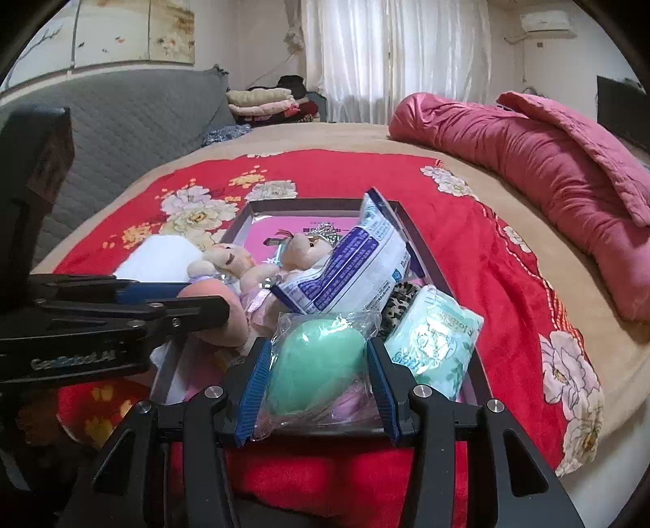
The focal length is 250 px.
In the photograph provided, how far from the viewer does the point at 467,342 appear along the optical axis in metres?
0.127

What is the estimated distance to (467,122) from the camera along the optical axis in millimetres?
698

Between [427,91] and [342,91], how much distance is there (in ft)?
3.195

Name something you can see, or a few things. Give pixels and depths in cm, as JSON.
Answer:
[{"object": "pale green tissue pack", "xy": [435, 341], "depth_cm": 13.0}, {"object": "blue-and-white packet", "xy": [349, 268], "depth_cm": 14.6}, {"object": "green sponge", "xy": [315, 362], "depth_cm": 10.9}]

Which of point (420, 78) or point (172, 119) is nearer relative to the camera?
point (172, 119)

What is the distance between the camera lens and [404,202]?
1.379 ft

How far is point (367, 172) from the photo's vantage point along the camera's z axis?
55.3 cm

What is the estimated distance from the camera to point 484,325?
0.196 m

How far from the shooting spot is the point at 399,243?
0.166 m

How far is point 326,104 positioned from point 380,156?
7.215 ft

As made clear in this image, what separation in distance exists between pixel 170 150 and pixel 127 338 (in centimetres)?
132.0

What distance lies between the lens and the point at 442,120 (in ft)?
2.578

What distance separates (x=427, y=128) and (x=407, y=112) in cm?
13.3

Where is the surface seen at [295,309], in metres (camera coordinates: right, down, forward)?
(-0.015, 0.018, 0.141)

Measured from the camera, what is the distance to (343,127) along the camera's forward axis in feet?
4.283

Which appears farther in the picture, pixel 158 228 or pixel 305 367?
pixel 158 228

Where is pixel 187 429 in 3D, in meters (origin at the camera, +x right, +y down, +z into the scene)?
(-0.038, 0.043, 0.055)

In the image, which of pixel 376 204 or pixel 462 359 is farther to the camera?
pixel 376 204
